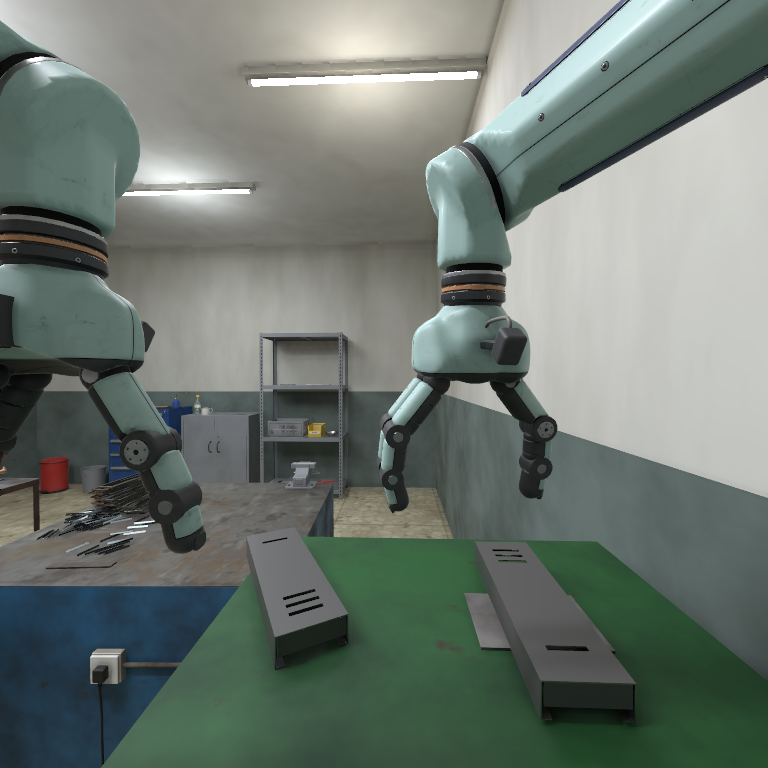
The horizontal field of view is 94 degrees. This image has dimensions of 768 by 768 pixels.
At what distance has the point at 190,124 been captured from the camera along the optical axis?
223.8 centimetres

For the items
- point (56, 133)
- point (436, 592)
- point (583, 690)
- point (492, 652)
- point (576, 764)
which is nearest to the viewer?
point (56, 133)

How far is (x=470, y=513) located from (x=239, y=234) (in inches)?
145.20

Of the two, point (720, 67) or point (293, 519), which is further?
point (293, 519)

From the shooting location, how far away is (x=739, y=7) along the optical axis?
6.03 inches

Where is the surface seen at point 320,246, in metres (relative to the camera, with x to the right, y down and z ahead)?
(-0.761, -1.647, 4.260)

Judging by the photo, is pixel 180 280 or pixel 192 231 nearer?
pixel 192 231

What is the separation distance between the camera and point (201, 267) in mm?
4321

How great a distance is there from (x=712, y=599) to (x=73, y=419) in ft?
19.099

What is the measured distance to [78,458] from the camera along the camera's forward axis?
4.413 m

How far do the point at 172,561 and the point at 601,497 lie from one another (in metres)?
1.352

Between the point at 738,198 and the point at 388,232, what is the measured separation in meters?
3.720

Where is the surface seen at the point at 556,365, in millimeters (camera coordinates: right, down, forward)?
(491, -53, 1012)

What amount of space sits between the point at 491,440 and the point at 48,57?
1.723 meters

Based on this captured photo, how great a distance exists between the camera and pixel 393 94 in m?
2.004

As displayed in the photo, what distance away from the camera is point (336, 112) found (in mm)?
2138

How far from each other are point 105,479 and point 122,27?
4.551m

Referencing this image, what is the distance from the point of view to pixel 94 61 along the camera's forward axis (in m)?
1.794

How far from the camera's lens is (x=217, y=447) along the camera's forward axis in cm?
383.6

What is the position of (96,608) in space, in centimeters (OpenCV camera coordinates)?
(-88.8, 69.3, 109.8)

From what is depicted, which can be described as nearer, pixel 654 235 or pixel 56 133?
pixel 56 133

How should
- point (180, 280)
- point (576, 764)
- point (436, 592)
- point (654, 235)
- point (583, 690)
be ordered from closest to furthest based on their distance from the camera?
point (576, 764) < point (583, 690) < point (436, 592) < point (654, 235) < point (180, 280)

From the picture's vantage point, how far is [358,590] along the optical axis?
0.556 m
